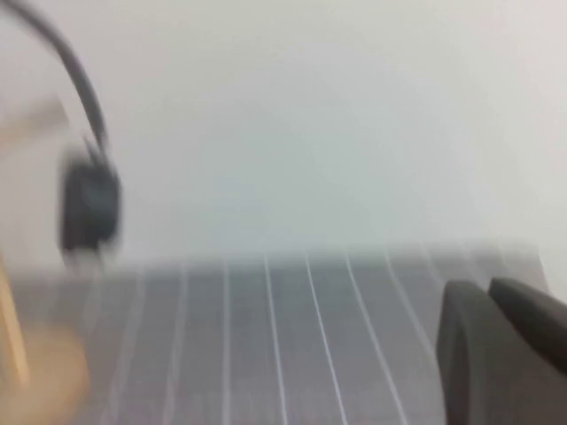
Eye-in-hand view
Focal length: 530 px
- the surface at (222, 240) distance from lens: 0.68 m
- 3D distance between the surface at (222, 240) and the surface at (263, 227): 0.05 m
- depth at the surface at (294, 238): 0.68 m
